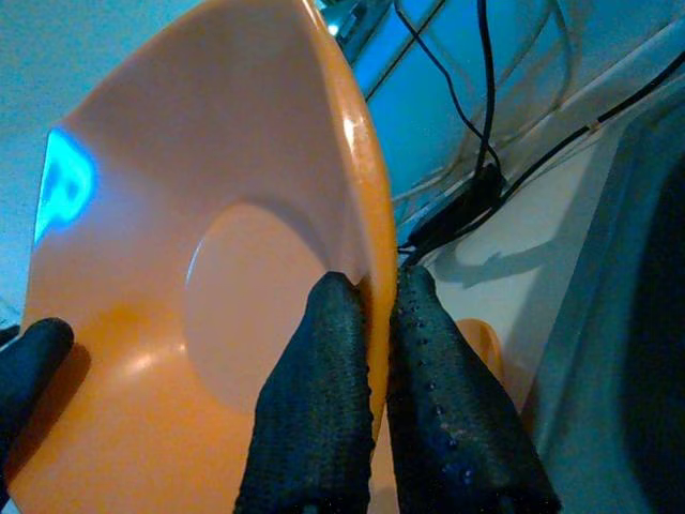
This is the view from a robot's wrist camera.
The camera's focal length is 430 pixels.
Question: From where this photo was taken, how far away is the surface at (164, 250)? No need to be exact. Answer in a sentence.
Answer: The camera is separated from the surface at (164, 250) by 21 centimeters.

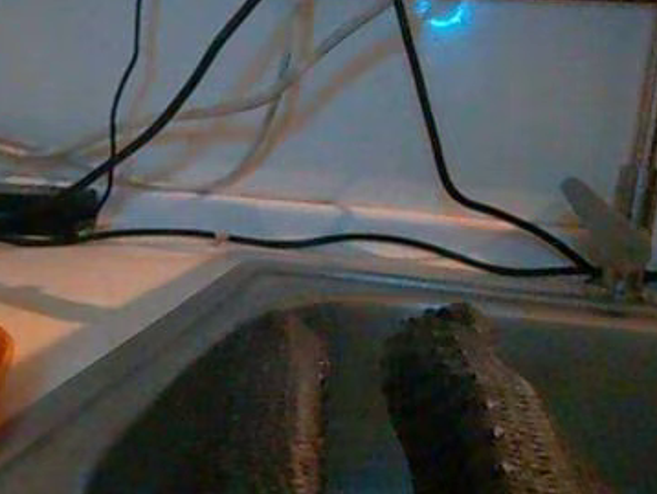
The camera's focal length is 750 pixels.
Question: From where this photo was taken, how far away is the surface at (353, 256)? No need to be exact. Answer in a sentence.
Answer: The camera is separated from the surface at (353, 256) by 56 centimeters.

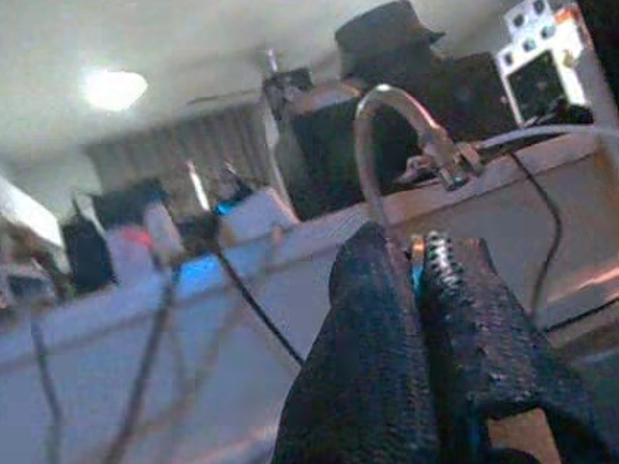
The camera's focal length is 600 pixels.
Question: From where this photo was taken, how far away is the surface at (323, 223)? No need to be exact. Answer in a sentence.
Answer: The camera is separated from the surface at (323, 223) by 66 centimeters.

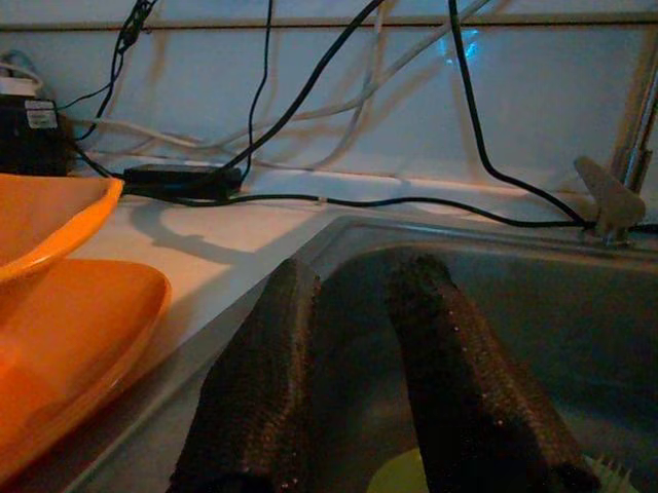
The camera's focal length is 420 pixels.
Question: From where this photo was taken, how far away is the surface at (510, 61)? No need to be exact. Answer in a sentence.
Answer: The camera is separated from the surface at (510, 61) by 41 centimeters.

